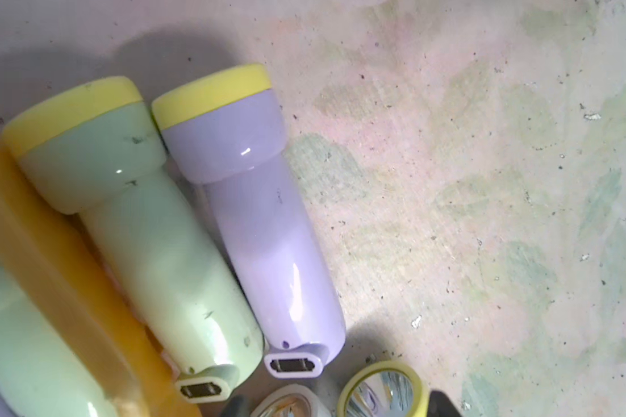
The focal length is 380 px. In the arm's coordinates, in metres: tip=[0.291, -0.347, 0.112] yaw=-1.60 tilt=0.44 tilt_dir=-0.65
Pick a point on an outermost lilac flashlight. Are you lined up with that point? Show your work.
Outermost lilac flashlight: at (218, 118)
Spot straight below the gripper: (297, 295)
Error right in the image ≈ -0.027 m
Error up in the image ≈ 0.066 m
Image right, in the arm's axes = (cos(yaw), sin(yaw)) = (cos(-1.60), sin(-1.60)) = (-0.029, -1.000)
Image up, in the arm's axes = (-sin(yaw), cos(yaw)) = (1.000, -0.029)
Move = error right × image right + error up × image up = -0.027 × (-0.029, -1.000) + 0.066 × (1.000, -0.029) = (0.067, 0.025) m
Target = tip + move = (0.291, -0.347) + (0.067, 0.025) = (0.358, -0.322) m
Length of the move = √(0.067² + 0.025²) = 0.072 m
Lined up (within 0.02 m)? 0.072 ≥ 0.02, so no
